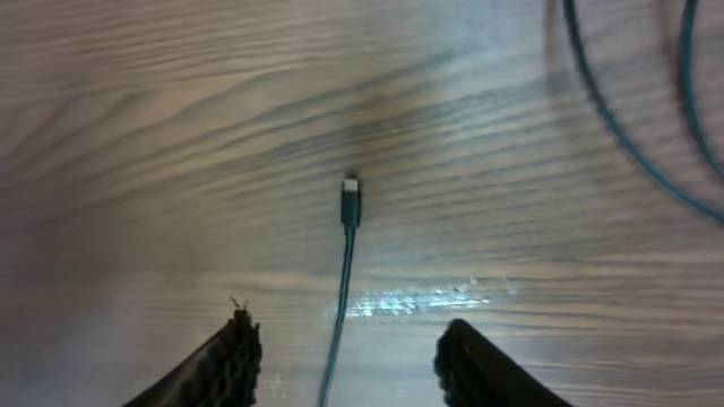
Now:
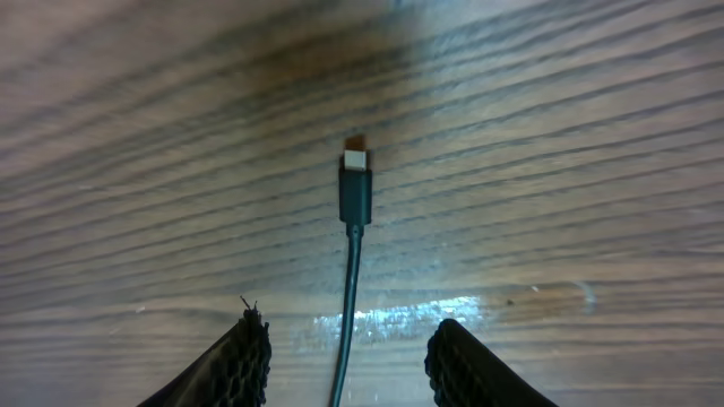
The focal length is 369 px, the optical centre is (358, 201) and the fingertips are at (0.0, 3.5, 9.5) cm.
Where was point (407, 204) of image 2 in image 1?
[384, 215]
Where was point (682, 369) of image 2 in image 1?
[585, 351]
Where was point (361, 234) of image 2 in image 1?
[354, 235]
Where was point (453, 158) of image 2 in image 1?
[412, 187]
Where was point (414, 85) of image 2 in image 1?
[388, 141]
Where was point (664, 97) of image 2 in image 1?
[544, 154]
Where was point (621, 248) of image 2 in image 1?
[529, 254]
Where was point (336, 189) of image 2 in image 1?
[339, 203]
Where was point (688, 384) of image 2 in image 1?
[589, 364]
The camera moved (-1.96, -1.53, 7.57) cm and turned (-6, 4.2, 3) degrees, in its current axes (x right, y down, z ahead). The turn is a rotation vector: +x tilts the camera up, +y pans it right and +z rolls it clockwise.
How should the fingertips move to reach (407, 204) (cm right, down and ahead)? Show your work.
Match in image 1: (384, 215)
Lens distortion: small
With the camera's turn undone = (384, 215) rotated by (6, -4.2, -3) degrees = (357, 176)
Disparity in x = 357 - 407 = -50 px
Pixels from centre = 357 - 358 = -1 px
Depth = (focal length · move right - pixels from centre · move ahead) / disparity = (369 · (-1.96) - (-1) · 7.57) / (-50) = (-723.24 - (-7.57)) / (-50) = -715.67 / (-50) = 14.3 cm
Right of the camera = (x - centre x) · depth / focal length = (407 - 358) · 14.3 / 369 = 1.9 cm
Down from the camera = (y - centre y) · depth / focal length = (204 - 201) · 14.3 / 369 = 0.1 cm
Offset = (right, down, depth) - fingertips = (1.9, 0.1, 14.3) - (0.0, 3.5, 9.5) = (1.9, -3.4, 4.8) cm
Between the fingers? no
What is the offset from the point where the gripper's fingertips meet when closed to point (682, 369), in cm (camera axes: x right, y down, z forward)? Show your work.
Match in image 1: (585, 351)
Lens distortion: small
With the camera's turn undone = (585, 351) rotated by (6, -4.2, -3) degrees = (548, 292)
Disparity in x = 548 - 682 = -134 px
Pixels from centre = 548 - 358 = 190 px
Depth = (focal length · move right - pixels from centre · move ahead) / disparity = (369 · (-1.96) - 190 · 7.57) / (-134) = (-723.24 - 1438.3) / (-134) = -2161.54 / (-134) = 16.1 cm
Right of the camera ≈ 14.3 cm
Down from the camera ≈ 7.4 cm
Offset = (right, down, depth) - fingertips = (14.3, 7.4, 16.1) - (0.0, 3.5, 9.5) = (14.3, 3.9, 6.6) cm
Between the fingers? no
